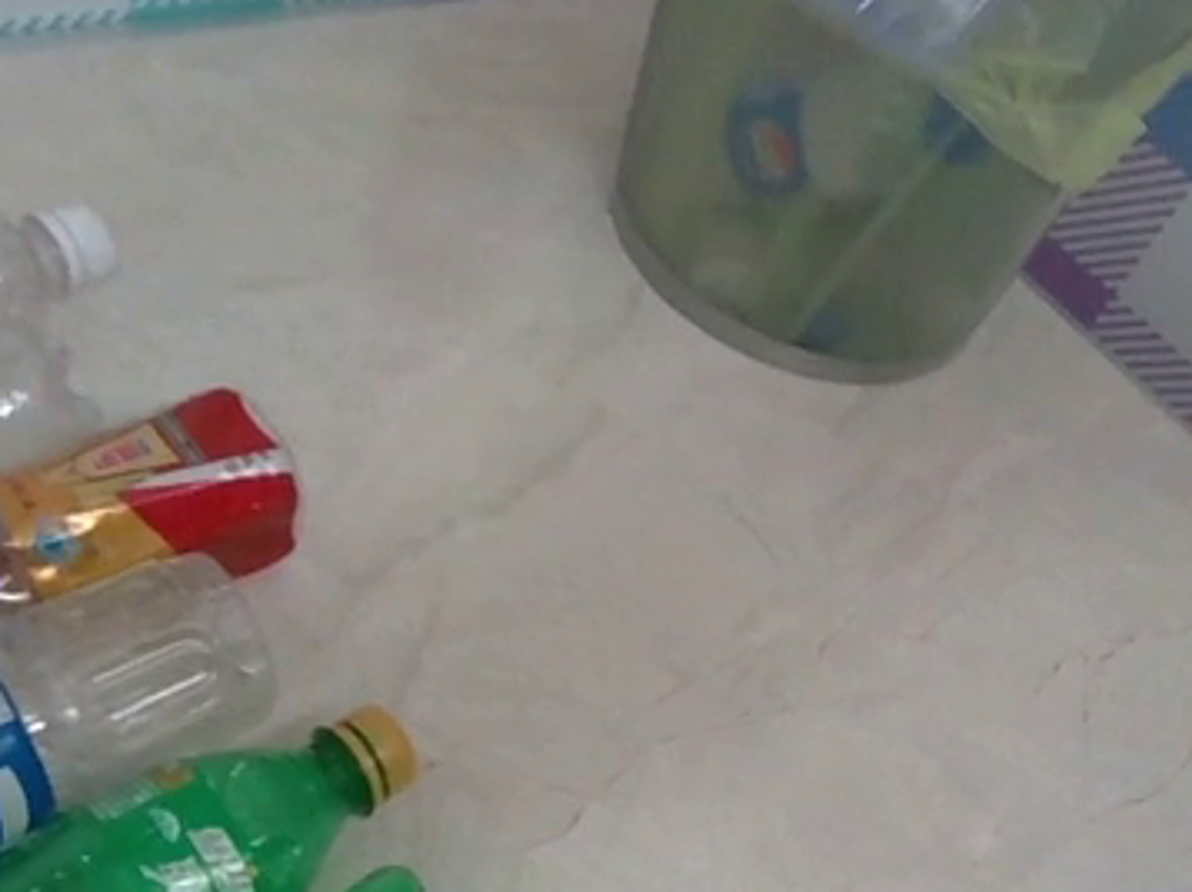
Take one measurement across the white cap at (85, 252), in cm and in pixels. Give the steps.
Real span ≈ 3.0 cm
Opposite edges: (62, 208), (100, 281)
Span in pixels = sqrt((100 - 62)^2 + (281 - 208)^2) = 82 px
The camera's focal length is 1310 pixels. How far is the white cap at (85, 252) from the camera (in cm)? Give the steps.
Depth = focal length * real span / span in pixels = 1310 * 3.0 / 82 = 47.9 cm
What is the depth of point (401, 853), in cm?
43.1
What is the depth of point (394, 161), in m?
0.659
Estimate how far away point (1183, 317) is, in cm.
80.7
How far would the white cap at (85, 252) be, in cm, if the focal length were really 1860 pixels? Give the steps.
Depth = focal length * real span / span in pixels = 1860 * 3.0 / 82 = 68.0 cm
